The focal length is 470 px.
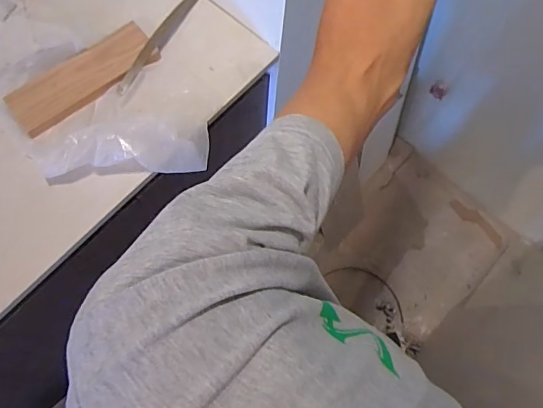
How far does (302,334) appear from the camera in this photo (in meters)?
0.256

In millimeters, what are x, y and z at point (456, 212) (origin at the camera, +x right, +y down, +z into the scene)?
(661, 33, 1691)

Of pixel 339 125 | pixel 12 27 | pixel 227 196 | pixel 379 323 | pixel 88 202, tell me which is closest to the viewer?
pixel 227 196

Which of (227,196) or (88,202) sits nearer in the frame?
(227,196)

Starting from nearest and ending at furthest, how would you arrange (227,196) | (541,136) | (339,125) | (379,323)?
(227,196) → (339,125) → (541,136) → (379,323)

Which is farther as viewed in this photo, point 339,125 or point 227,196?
point 339,125

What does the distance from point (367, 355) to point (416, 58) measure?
1.295 meters

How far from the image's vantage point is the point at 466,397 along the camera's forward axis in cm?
118.8

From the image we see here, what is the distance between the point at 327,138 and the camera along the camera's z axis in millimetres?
307

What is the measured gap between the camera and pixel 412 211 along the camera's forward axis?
5.545 feet

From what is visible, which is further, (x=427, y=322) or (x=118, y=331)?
(x=427, y=322)

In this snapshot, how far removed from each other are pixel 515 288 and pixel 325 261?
0.648m

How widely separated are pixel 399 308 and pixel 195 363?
148.4cm

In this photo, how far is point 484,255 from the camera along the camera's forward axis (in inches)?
64.92

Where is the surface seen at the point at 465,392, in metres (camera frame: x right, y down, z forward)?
(0.497, 0.484, 1.200)

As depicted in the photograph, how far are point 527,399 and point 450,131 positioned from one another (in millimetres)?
895

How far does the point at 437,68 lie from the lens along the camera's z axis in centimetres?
143.2

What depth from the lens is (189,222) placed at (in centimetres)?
24.8

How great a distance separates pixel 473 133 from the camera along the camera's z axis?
1550mm

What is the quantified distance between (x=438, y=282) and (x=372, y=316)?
266 millimetres

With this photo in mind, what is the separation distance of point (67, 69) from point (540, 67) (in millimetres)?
1181

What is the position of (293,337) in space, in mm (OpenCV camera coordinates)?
(12, 70, 243)

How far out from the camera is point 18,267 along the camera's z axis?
0.613m
